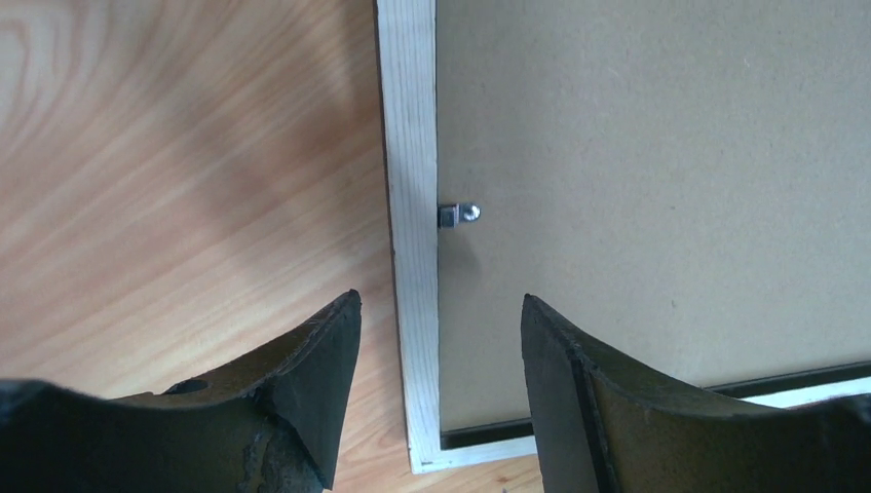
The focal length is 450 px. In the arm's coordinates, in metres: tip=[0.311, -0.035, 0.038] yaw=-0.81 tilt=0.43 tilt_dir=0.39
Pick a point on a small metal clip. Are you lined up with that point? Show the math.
Small metal clip: pixel (455, 213)
Spot straight below the gripper: (429, 267)
Gap right in the image ≈ 0.011 m
Gap up in the image ≈ 0.020 m
Image right, in the arm's axes = (cos(yaw), sin(yaw)) = (cos(-0.81), sin(-0.81)) = (0.689, -0.724)
Image up, in the arm's axes = (-sin(yaw), cos(yaw)) = (0.724, 0.689)
Move = gap right × image right + gap up × image up = 0.011 × (0.689, -0.724) + 0.020 × (0.724, 0.689) = (0.022, 0.006) m
Target = tip + move = (0.311, -0.035) + (0.022, 0.006) = (0.333, -0.029) m
Distance to move = √(0.022² + 0.006²) = 0.023 m
Lined up (within 0.02 m)? 0.023 ≥ 0.02, so no
